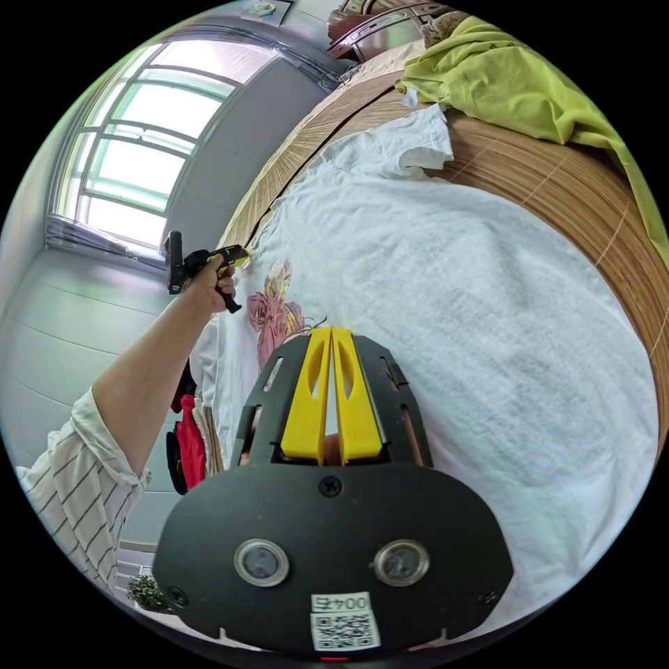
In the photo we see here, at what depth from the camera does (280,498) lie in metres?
0.04

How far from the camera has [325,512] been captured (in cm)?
3.9

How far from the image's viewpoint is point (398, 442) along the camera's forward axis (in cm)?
6.1

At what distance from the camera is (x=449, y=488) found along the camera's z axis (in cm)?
4.1

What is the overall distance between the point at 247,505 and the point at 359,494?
0.03 meters

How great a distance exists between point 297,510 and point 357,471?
2.0 cm

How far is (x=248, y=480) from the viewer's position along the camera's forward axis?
44mm

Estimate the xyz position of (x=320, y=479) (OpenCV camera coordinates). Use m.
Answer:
(-0.004, 0.039, 0.046)

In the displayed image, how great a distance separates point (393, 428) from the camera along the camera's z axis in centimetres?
6.5

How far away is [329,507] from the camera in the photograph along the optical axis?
40 mm

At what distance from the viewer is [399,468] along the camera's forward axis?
48mm

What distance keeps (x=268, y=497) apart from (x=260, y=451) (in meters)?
0.02

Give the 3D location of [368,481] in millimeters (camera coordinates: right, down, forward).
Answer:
(9, 39, 46)

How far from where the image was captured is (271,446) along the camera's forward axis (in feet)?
0.19

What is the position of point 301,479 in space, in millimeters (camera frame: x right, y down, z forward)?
(-10, 39, 46)
